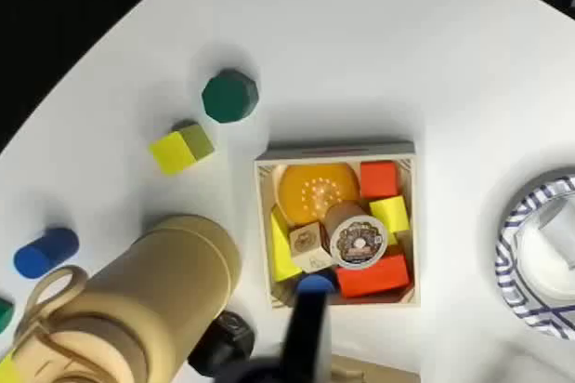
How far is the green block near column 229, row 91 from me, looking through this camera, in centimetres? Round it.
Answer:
Maybe 55 cm.
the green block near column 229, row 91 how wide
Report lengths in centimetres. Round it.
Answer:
Around 4 cm across.
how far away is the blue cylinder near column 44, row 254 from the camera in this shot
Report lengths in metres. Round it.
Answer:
Roughly 0.58 m from the viewpoint.
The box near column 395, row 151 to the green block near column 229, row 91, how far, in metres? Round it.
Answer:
About 0.14 m apart.
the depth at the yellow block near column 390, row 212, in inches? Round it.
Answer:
I'd estimate 23 in.
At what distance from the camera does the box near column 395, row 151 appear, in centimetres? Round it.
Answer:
The box near column 395, row 151 sits about 57 cm away.
